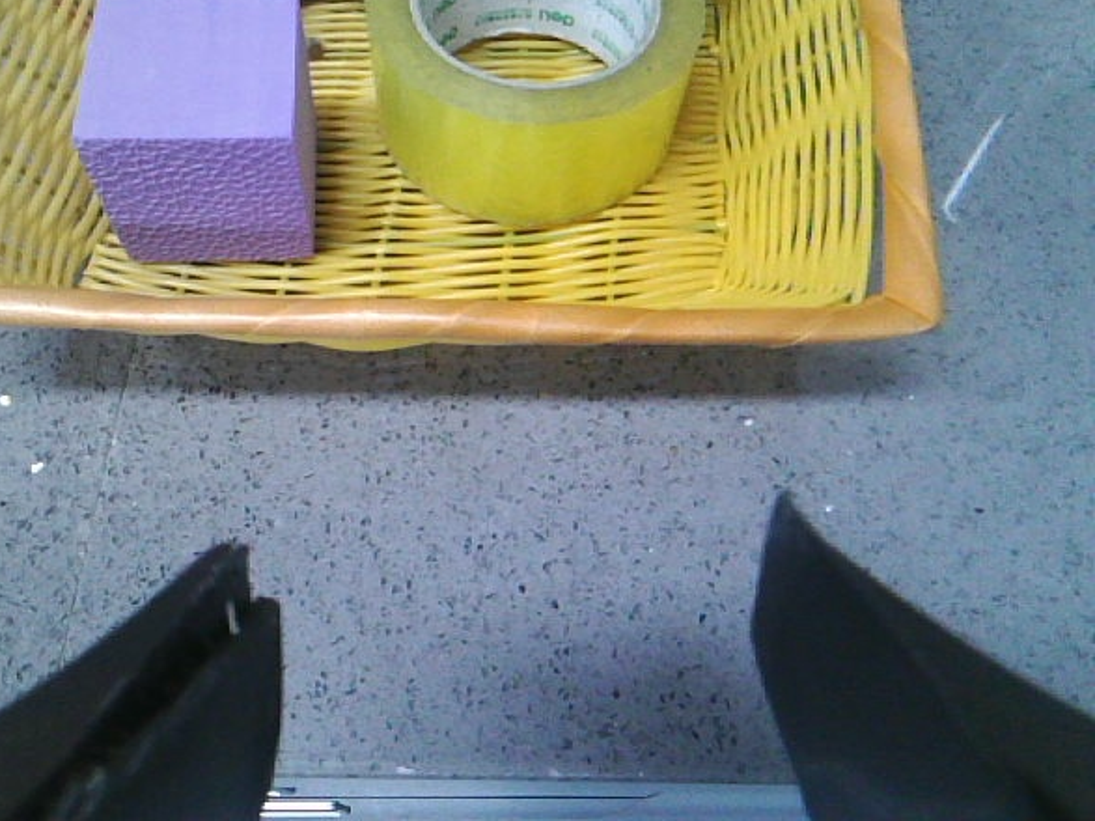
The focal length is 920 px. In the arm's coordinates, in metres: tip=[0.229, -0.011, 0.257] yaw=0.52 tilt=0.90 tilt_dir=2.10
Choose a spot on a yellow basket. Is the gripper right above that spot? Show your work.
Yellow basket: pixel (745, 243)
Spot straight below the gripper: (523, 763)
Offset right in the image ≈ 0.078 m
Offset up in the image ≈ 0.155 m
Image right, in the arm's axes = (cos(yaw), sin(yaw)) = (cos(0.52), sin(0.52)) = (0.868, 0.497)
Image up, in the arm's axes = (-sin(yaw), cos(yaw)) = (-0.497, 0.868)
Move = offset right · image right + offset up · image up = 0.078 · (0.868, 0.497) + 0.155 · (-0.497, 0.868) = (-0.009, 0.173) m
Target = tip + move = (0.229, -0.011) + (-0.009, 0.173) = (0.220, 0.162) m
Distance to move = √((-0.009)² + 0.173²) = 0.173 m
Lined up (within 0.02 m)? 0.173 ≥ 0.02, so no
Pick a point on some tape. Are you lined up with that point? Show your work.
Tape: pixel (504, 150)
Spot straight below the gripper: (523, 763)
Offset right in the image ≈ 0.000 m
Offset up in the image ≈ 0.168 m
Image right, in the arm's axes = (cos(yaw), sin(yaw)) = (cos(0.52), sin(0.52)) = (0.868, 0.497)
Image up, in the arm's axes = (-sin(yaw), cos(yaw)) = (-0.497, 0.868)
Move = offset right · image right + offset up · image up = 0.000 · (0.868, 0.497) + 0.168 · (-0.497, 0.868) = (-0.083, 0.146) m
Target = tip + move = (0.229, -0.011) + (-0.083, 0.146) = (0.146, 0.135) m
Distance to move = √((-0.083)² + 0.146²) = 0.168 m
Lined up (within 0.02 m)? 0.168 ≥ 0.02, so no
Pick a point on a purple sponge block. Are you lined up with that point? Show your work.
Purple sponge block: pixel (196, 116)
Spot straight below the gripper: (523, 763)
Offset right in the image ≈ -0.086 m
Offset up in the image ≈ 0.156 m
Image right, in the arm's axes = (cos(yaw), sin(yaw)) = (cos(0.52), sin(0.52)) = (0.868, 0.497)
Image up, in the arm's axes = (-sin(yaw), cos(yaw)) = (-0.497, 0.868)
Move = offset right · image right + offset up · image up = -0.086 · (0.868, 0.497) + 0.156 · (-0.497, 0.868) = (-0.152, 0.093) m
Target = tip + move = (0.229, -0.011) + (-0.152, 0.093) = (0.077, 0.082) m
Distance to move = √((-0.152)² + 0.093²) = 0.178 m
Lined up (within 0.02 m)? 0.178 ≥ 0.02, so no
